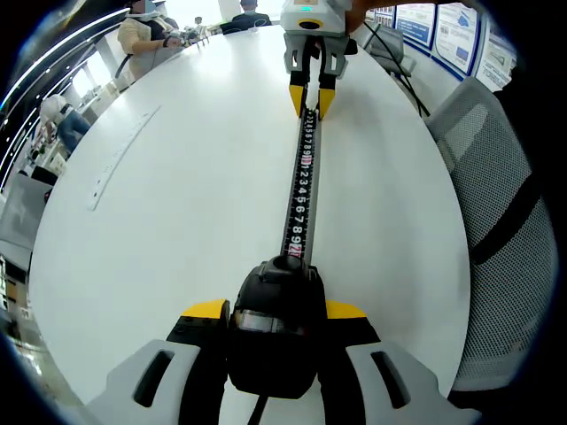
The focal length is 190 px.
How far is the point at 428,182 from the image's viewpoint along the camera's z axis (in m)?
0.188

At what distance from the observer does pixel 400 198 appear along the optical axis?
18.2cm

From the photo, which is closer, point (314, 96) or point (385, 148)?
point (385, 148)

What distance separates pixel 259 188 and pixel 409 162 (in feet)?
0.671

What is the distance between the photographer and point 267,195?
7.76 inches

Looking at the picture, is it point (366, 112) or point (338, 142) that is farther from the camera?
point (366, 112)

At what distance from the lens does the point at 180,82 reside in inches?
16.18

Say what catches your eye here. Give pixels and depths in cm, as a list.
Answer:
- black tape measure case (273, 350): 6.5 cm

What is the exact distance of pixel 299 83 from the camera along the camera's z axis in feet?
0.698

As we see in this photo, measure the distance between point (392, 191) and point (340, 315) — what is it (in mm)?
163

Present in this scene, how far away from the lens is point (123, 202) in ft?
0.717

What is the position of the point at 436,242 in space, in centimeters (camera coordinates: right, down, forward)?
(17.9, 3.0, 15.6)

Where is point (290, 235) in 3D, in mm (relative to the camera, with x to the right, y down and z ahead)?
(10, 17, 170)

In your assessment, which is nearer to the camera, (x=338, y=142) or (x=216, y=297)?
(x=216, y=297)

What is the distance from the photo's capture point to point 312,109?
24.2 cm

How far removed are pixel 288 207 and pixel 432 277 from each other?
175mm

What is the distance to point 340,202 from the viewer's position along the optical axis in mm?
186

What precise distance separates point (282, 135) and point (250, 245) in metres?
0.152
